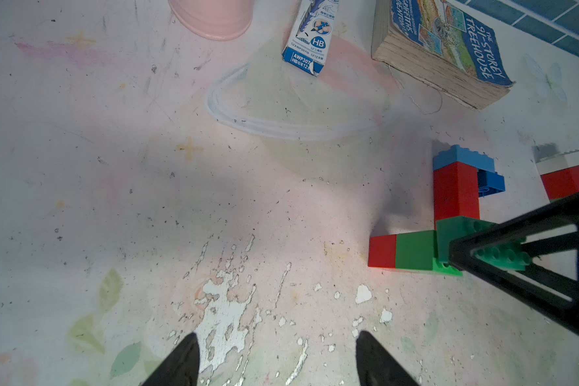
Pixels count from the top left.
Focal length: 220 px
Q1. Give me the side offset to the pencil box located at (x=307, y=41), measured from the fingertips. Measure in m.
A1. 0.035 m right

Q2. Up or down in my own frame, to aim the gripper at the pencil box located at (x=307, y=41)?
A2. Up

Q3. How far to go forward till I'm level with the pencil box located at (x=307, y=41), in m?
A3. Roughly 0.256 m

